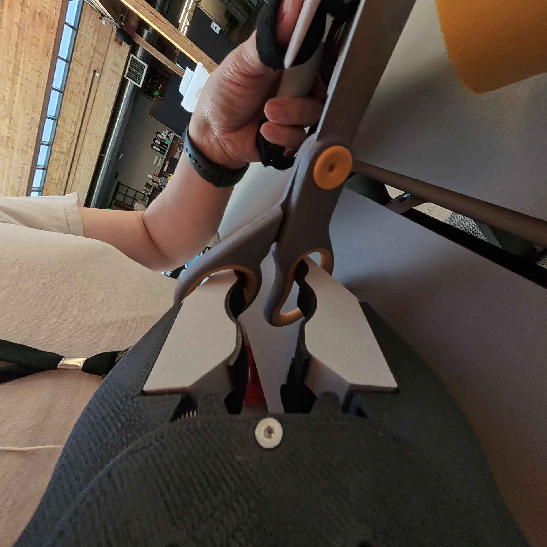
Of the spot at pixel (34, 124) and the scissors at pixel (298, 225), the more distant from the viewpoint is the spot at pixel (34, 124).
The difference in camera distance, the dark wristband at pixel (207, 168) minus the tape roll at pixel (497, 38), is 161mm.
The spot at pixel (401, 274) has a depth from the camera of 123mm.
Going straight from the spot at pixel (401, 274) to the dark wristband at pixel (207, 168) covers 201mm.
The spot at pixel (23, 153) appears at a camera distance of 3927mm.
Going straight from the tape roll at pixel (497, 38) to the spot at pixel (478, 105) covers 66mm.
From where the picture was taken, the spot at pixel (478, 105) is about 119mm away.
The camera sees the spot at pixel (483, 283) at a depth of 95mm.
